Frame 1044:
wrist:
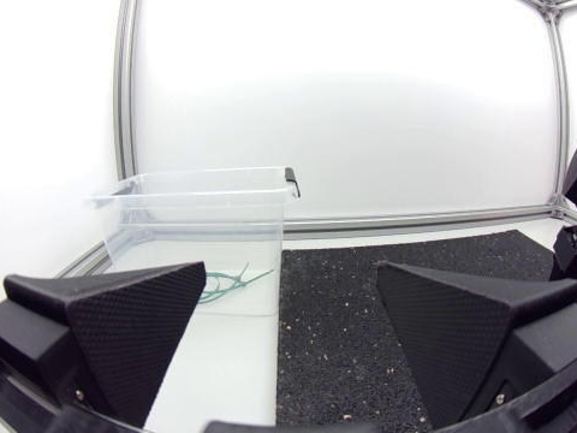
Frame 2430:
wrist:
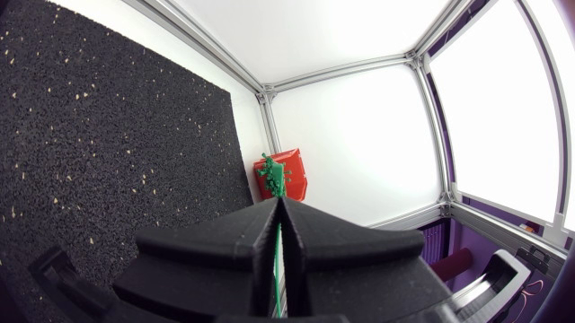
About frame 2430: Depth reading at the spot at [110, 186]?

14.7cm.

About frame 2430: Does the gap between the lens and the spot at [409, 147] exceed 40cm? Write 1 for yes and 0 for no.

1

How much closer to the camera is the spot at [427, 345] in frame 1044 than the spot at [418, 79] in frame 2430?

68.2cm.

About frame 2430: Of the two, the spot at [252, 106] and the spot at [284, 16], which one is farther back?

The spot at [252, 106].

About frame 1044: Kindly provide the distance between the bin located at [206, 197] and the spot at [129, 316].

22.5cm.

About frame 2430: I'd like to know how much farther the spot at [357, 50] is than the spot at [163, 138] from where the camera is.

44.3cm.

